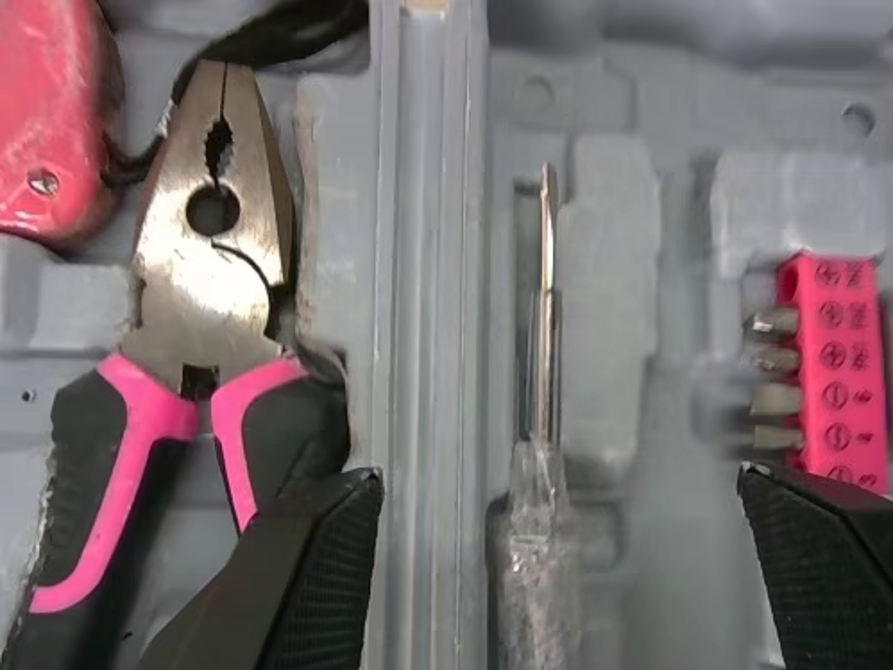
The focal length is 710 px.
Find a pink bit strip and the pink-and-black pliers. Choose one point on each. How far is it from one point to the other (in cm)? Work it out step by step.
Pink bit strip: at (160, 416), depth ≈ 11.2 cm
Pink-and-black pliers: at (215, 231), depth ≈ 12.1 cm
Difference in the image plane ≈ 3.2 cm
Depth difference = 12.1 - 11.2 = 0.9 cm
Distance = √(difference in the image plane² + depth difference²) = √(3.2² + 0.9²) = 3.3 cm
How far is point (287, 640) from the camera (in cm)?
6.4
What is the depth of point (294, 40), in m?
0.13
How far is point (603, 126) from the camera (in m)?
0.14
